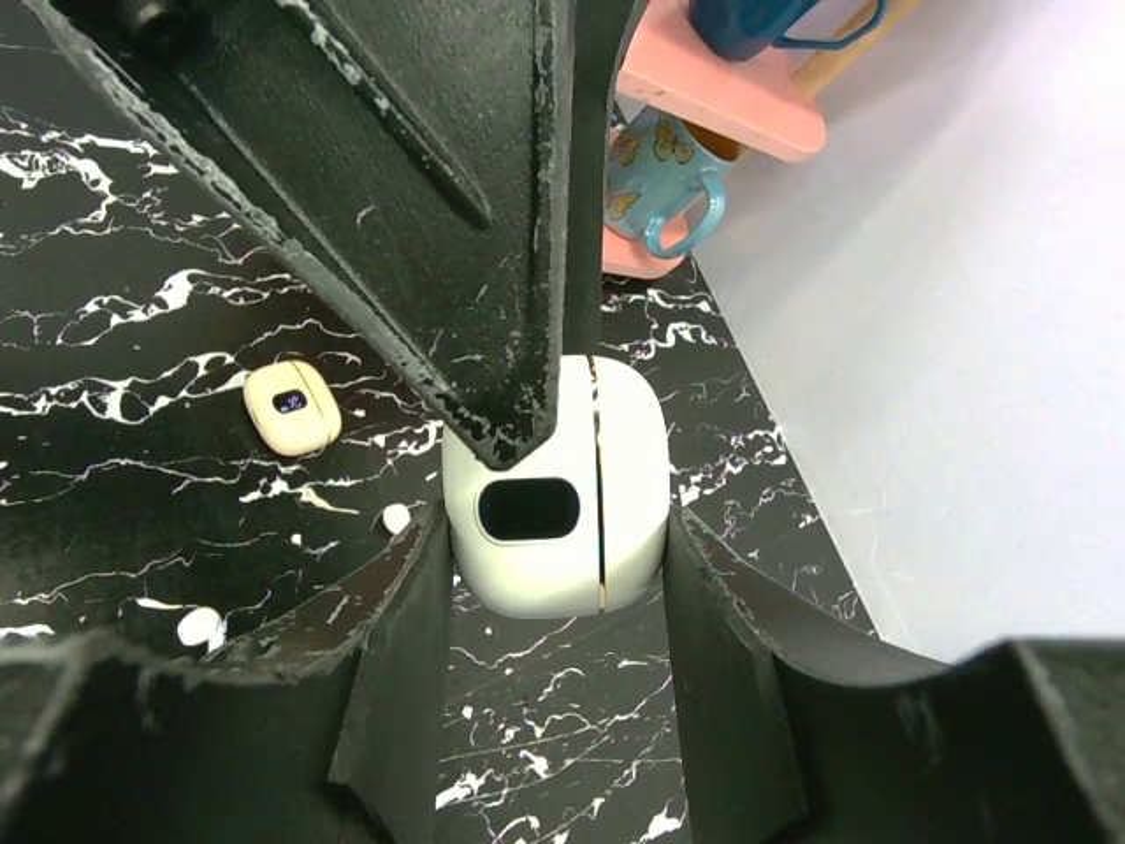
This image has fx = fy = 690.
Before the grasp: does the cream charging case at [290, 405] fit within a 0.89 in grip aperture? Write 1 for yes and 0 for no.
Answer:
0
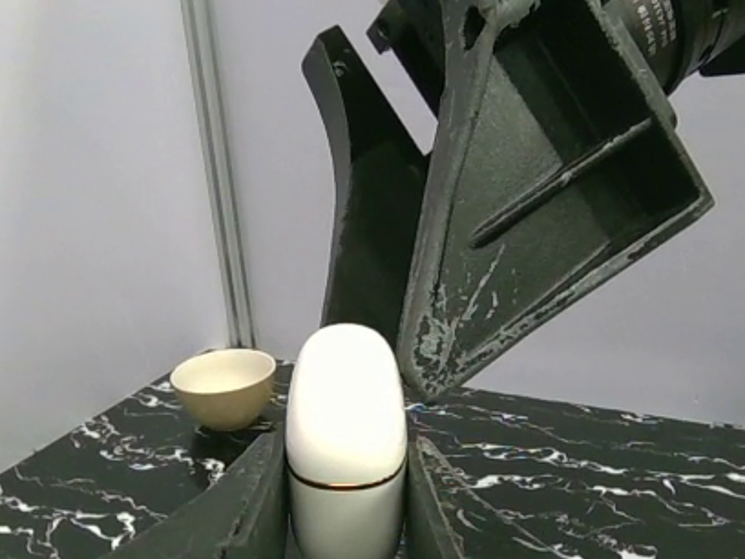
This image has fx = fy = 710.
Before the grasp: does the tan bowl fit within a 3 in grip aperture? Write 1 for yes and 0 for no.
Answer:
0
